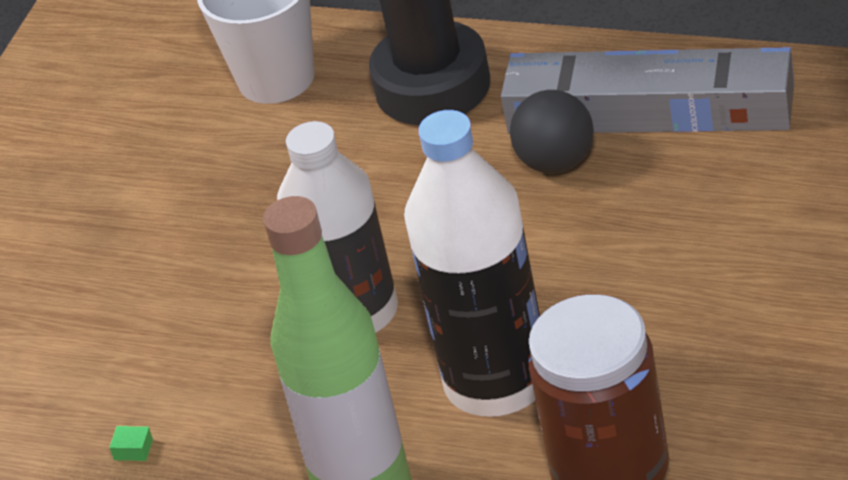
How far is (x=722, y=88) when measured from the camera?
180.7 cm

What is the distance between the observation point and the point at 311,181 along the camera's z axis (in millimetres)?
1666

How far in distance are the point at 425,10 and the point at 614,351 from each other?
0.390 m

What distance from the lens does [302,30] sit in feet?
6.224

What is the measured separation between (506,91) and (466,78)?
3.7 centimetres

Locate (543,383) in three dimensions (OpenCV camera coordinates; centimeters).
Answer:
(6.9, 8.2, 154.6)

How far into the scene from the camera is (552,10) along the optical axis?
333.5 cm

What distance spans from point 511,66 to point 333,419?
0.394 m

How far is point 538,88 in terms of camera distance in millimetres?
1839

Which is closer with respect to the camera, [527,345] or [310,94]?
[527,345]

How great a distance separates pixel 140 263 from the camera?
1.828 metres

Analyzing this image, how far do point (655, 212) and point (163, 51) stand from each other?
0.425 m

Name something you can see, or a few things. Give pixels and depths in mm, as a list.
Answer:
- ball [551,131]: 1786 mm
- block [131,443]: 1688 mm

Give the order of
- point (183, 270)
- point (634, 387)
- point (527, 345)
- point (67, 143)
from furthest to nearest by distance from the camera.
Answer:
1. point (67, 143)
2. point (183, 270)
3. point (527, 345)
4. point (634, 387)

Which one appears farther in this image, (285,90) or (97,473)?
(285,90)

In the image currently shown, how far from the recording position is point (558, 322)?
1555 millimetres

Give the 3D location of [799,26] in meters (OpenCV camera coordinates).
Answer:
(0.451, -0.256, 3.235)

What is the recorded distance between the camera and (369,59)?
1.899 meters
